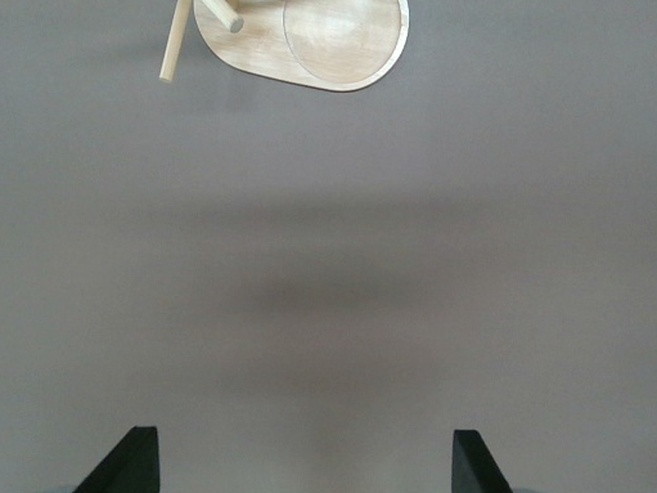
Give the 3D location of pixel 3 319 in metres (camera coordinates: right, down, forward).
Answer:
(-0.395, 0.089, 0.608)

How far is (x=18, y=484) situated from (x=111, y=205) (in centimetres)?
42.6

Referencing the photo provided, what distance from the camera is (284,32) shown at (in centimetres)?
51.0

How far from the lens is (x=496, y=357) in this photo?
2.011 feet

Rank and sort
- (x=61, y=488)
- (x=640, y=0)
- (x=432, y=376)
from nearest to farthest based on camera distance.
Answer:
(x=640, y=0)
(x=432, y=376)
(x=61, y=488)

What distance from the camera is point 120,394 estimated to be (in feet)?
2.090

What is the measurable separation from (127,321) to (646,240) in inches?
24.46

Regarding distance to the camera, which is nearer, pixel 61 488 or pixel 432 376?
pixel 432 376

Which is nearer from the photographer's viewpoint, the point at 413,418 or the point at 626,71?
the point at 626,71

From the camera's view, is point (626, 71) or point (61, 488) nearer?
point (626, 71)

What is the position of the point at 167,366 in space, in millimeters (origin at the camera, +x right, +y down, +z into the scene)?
(-200, 149, 624)

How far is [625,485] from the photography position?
66.7cm

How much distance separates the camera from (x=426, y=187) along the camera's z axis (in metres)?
0.555

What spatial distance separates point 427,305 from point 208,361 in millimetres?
278

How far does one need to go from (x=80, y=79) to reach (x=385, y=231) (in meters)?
0.365

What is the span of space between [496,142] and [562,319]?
23.4 cm

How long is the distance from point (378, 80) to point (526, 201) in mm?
213

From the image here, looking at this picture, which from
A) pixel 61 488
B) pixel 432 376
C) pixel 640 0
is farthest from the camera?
pixel 61 488

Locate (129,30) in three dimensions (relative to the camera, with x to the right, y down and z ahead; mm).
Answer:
(-204, -222, 514)

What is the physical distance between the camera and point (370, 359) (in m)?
0.617

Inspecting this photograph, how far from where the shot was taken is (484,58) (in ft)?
1.690

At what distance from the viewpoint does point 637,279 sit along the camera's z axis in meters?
0.581

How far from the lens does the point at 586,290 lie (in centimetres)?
58.6
